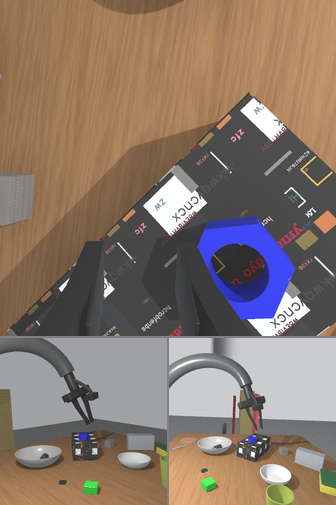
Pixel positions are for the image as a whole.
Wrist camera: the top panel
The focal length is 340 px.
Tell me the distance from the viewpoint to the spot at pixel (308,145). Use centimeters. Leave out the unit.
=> 22.4
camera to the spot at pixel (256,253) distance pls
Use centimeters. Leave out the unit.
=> 16.0
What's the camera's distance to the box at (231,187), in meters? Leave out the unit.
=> 0.162
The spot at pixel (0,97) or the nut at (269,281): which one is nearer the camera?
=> nut at (269,281)
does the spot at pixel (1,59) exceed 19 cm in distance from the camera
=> Yes.
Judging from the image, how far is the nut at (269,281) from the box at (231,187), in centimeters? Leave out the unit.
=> 4.4
